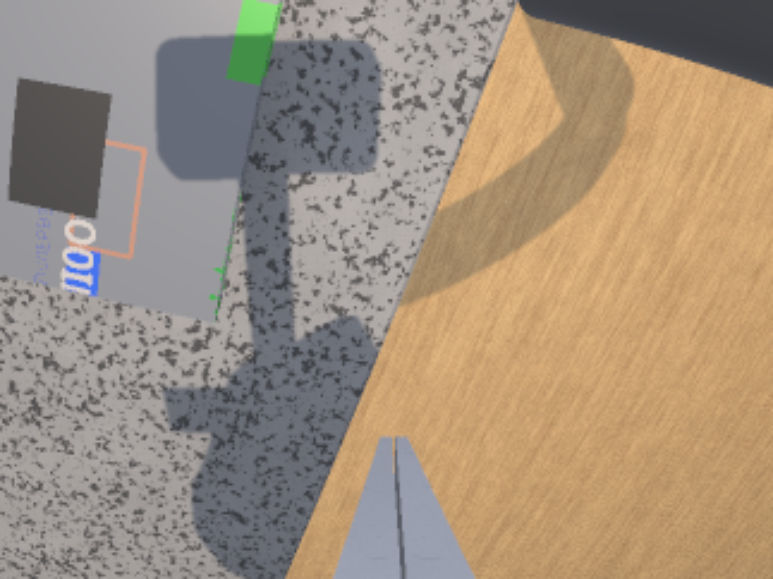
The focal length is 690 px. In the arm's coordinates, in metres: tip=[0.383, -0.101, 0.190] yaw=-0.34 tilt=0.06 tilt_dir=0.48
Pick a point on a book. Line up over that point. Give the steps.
Book: at (5, 41)
Going straight down, the gripper lands at: (368, 265)
Error right in the picture ≈ -0.117 m
Error up in the picture ≈ 0.091 m
Picture right, in the arm's axes = (cos(yaw), sin(yaw)) = (cos(-0.34), sin(-0.34)) = (0.943, -0.333)
Picture up, in the arm's axes = (-sin(yaw), cos(yaw)) = (0.333, 0.943)
Move = error right · picture right + error up · picture up = -0.117 · (0.943, -0.333) + 0.091 · (0.333, 0.943) = (-0.080, 0.125) m
New position = tip + move = (0.383, -0.101) + (-0.080, 0.125) = (0.303, 0.024) m
Length of the move = √((-0.080)² + 0.125²) = 0.148 m
Lined up already (within 0.02 m)? 0.148 ≥ 0.02, so no
